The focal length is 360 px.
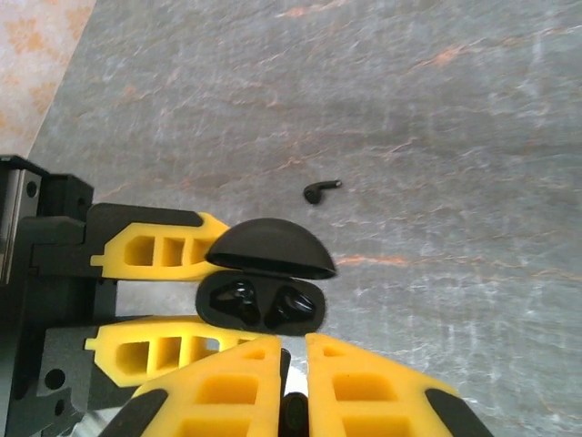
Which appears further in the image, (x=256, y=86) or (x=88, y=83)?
(x=88, y=83)

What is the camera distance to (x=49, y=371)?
0.112 m

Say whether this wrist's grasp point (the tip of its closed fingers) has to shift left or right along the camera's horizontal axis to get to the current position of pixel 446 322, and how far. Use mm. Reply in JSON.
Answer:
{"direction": "right", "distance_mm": 104}

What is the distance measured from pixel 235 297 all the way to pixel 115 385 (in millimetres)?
48

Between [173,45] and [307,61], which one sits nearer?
[307,61]

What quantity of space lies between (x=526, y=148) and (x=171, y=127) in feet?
1.140

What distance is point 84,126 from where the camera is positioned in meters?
0.487

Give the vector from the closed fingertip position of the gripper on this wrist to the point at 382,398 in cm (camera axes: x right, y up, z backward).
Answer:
(1.7, -0.2, 2.2)

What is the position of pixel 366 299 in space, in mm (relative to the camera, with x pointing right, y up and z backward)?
(55, -63, -269)

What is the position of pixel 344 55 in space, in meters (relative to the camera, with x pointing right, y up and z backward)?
(0.046, 0.147, -0.326)

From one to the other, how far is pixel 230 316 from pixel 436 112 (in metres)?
0.233

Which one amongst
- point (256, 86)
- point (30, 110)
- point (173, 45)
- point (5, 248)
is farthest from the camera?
point (30, 110)

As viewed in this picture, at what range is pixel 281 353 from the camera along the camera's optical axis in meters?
0.084

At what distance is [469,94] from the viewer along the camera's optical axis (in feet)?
0.880

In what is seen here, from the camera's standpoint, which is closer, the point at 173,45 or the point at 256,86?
the point at 256,86

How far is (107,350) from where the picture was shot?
11.4cm

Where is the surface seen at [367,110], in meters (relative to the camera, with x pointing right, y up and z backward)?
(0.062, 0.089, -0.303)

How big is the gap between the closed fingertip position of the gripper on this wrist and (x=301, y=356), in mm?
203

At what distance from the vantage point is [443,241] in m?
0.254

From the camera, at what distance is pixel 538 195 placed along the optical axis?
0.234 metres

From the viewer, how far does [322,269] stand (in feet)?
0.403

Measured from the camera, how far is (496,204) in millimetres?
244

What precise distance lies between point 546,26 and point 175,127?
0.353 metres

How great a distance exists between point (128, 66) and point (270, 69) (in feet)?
0.759

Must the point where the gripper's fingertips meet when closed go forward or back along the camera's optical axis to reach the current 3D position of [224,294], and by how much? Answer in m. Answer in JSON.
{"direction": "forward", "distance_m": 0.036}

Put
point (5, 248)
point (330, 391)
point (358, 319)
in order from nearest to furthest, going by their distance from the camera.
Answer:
point (330, 391)
point (5, 248)
point (358, 319)

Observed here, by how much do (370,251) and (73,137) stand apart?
44.9cm
